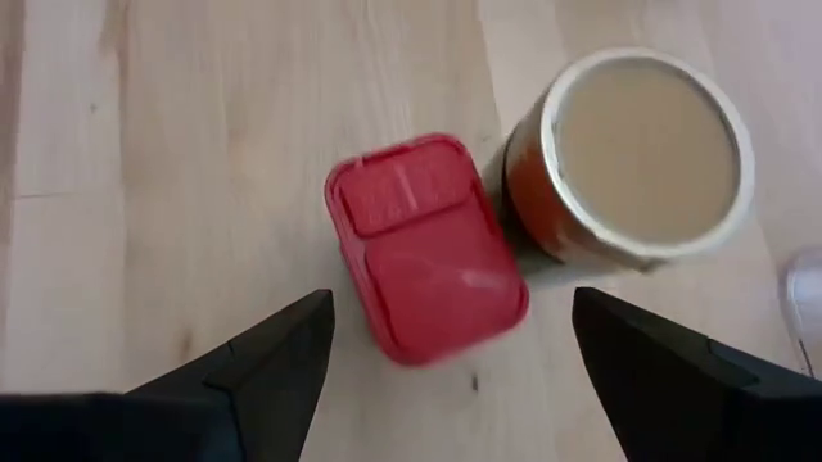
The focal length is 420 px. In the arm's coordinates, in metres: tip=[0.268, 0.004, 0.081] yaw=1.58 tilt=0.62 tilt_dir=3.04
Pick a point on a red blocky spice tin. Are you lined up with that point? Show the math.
Red blocky spice tin: pixel (424, 244)
Spot straight below the gripper: (446, 307)
Gap right in the image ≈ -0.006 m
Gap up in the image ≈ 0.018 m
Image right, in the arm's axes = (cos(yaw), sin(yaw)) = (cos(1.58), sin(1.58)) = (-0.009, 1.000)
Image up, in the arm's axes = (-sin(yaw), cos(yaw)) = (-1.000, -0.009)
Move = gap right · image right + gap up · image up = -0.006 · (-0.009, 1.000) + 0.018 · (-1.000, -0.009) = (-0.018, -0.006) m
Goal = tip + move = (0.268, 0.004) + (-0.018, -0.006) = (0.250, -0.002) m
Length of the move = √((-0.018)² + (-0.006)²) = 0.019 m
Lined up (within 0.02 m)? 0.019 < 0.02, so yes
